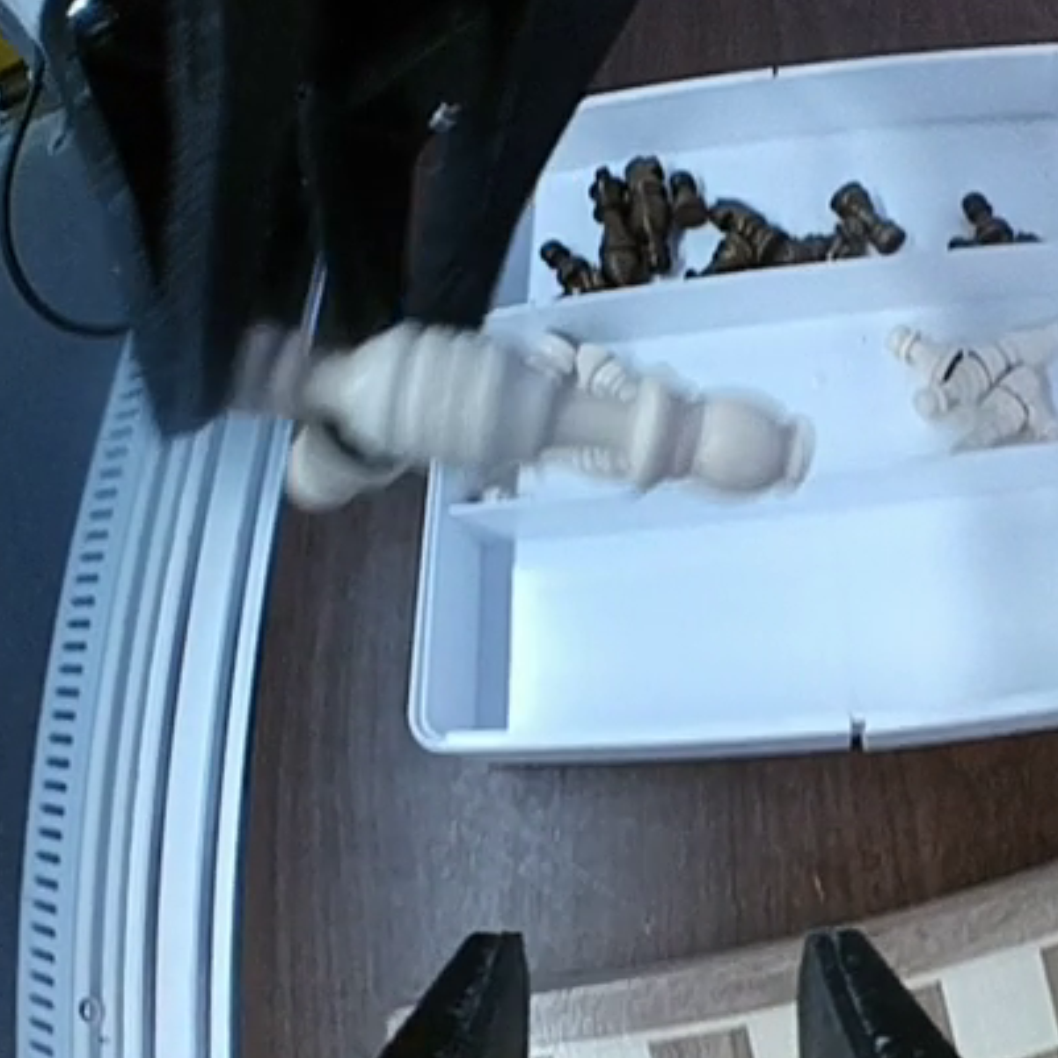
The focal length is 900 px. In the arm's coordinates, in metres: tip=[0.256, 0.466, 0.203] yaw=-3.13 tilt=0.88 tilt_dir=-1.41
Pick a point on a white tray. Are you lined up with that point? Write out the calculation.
White tray: at (932, 594)
Where the gripper would land if lowered straight down: (774, 928)
Error right in the image ≈ 0.058 m
Error up in the image ≈ 0.104 m
Image right, in the arm's axes = (cos(yaw), sin(yaw)) = (cos(-3.13), sin(-3.13)) = (-1.000, -0.012)
Image up, in the arm's axes = (-sin(yaw), cos(yaw)) = (0.012, -1.000)
Move = error right × image right + error up × image up = 0.058 × (-1.000, -0.012) + 0.104 × (0.012, -1.000) = (-0.057, -0.105) m
Goal = tip + move = (0.256, 0.466) + (-0.057, -0.105) = (0.199, 0.361) m
Distance to move = √((-0.057)² + (-0.105)²) = 0.119 m
Lined up (within 0.02 m)? 0.119 ≥ 0.02, so no
